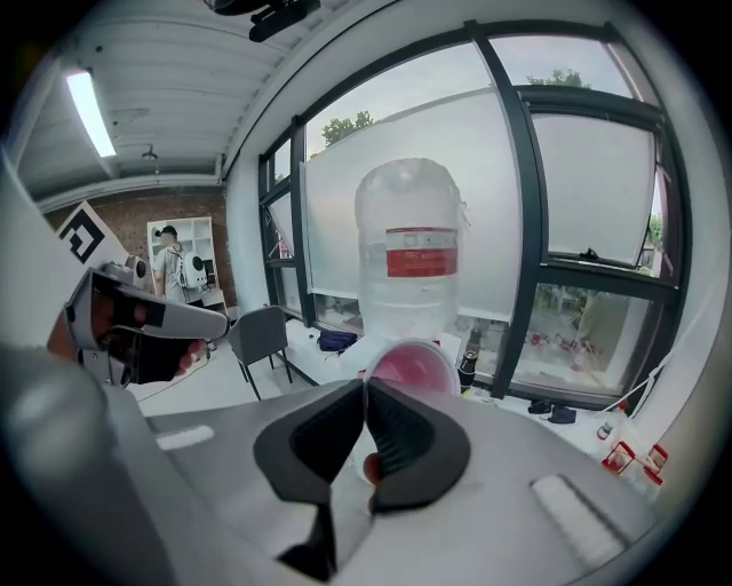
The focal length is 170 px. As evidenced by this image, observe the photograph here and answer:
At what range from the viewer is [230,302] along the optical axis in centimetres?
252.3

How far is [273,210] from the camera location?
1.889m

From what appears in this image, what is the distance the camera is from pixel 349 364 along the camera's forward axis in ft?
1.450

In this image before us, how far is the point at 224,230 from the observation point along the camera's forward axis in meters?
2.311

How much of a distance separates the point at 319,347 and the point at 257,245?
162.7 centimetres

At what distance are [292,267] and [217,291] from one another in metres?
1.347

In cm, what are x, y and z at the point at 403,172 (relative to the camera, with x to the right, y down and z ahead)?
(7.7, -24.7, 30.5)

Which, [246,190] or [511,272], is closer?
[511,272]

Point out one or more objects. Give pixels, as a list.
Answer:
- big clear bottle (408, 254)

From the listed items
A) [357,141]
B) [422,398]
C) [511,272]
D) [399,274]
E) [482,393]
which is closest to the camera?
[422,398]

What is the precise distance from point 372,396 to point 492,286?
90.5 centimetres

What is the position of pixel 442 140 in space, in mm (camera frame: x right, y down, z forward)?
(411, -824, 701)

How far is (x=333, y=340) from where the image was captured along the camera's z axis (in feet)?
4.262

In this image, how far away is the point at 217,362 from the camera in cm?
159.3

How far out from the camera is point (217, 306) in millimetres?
2231

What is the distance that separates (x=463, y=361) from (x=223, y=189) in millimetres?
3799

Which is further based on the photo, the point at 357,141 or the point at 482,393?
the point at 357,141

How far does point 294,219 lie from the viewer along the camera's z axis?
1.464 m
